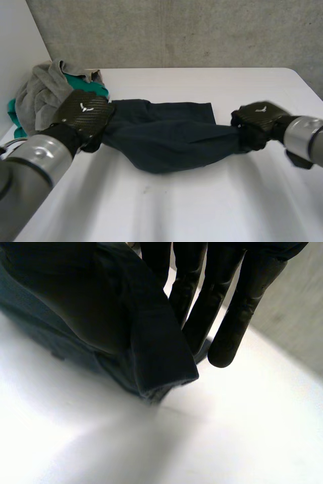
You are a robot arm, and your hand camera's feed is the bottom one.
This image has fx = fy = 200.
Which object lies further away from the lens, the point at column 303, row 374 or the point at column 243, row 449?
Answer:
It would be the point at column 303, row 374.
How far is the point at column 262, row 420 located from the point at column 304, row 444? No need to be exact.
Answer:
I'd say 7 centimeters.
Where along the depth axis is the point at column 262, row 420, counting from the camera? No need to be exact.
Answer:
The depth is 30 centimeters.
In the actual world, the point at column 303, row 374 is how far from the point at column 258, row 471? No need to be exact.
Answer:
roughly 32 centimeters
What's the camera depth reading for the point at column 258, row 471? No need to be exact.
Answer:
Close to 24 centimeters.
